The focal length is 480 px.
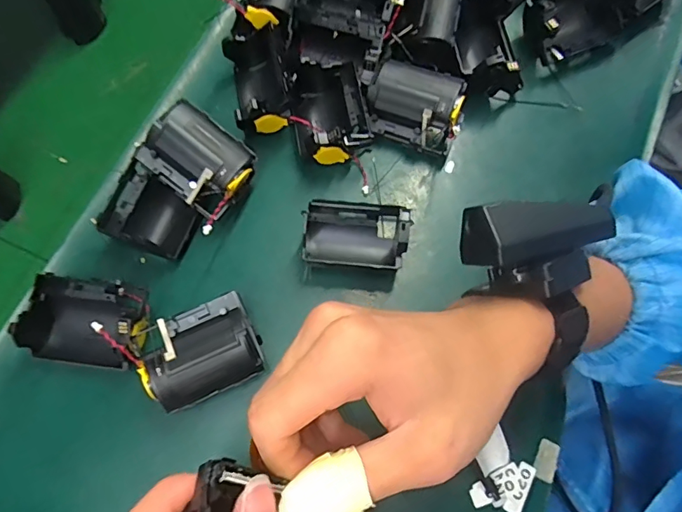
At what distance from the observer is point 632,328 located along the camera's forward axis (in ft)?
0.875

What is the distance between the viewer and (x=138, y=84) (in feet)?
1.319

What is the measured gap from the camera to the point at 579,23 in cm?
42.4

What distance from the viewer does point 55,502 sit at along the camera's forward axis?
0.290 metres

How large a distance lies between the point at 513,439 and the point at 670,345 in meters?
0.103

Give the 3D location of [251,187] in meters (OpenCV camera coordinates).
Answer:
(-0.068, -0.051, 0.359)

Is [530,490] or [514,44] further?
[514,44]

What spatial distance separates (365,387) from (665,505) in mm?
238

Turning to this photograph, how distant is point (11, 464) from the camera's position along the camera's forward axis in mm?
290

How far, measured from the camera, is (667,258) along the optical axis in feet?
0.850

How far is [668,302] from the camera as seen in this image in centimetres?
25.9

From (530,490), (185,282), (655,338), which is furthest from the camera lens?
(185,282)

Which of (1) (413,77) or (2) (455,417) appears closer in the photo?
(2) (455,417)

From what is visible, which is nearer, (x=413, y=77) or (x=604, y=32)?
(x=413, y=77)

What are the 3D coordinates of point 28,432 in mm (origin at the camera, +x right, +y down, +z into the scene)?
(-195, 110, 295)

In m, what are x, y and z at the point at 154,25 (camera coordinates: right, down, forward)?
(-0.165, -0.203, 0.424)

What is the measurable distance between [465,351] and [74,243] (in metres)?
0.275

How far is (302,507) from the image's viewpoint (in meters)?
0.183

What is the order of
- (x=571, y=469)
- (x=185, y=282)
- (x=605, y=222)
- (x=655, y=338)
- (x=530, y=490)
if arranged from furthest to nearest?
(x=571, y=469) > (x=185, y=282) > (x=530, y=490) > (x=655, y=338) > (x=605, y=222)

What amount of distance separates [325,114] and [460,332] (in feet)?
0.734

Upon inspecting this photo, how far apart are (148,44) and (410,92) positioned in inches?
9.38

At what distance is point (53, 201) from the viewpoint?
369mm

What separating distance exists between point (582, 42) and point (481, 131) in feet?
0.372
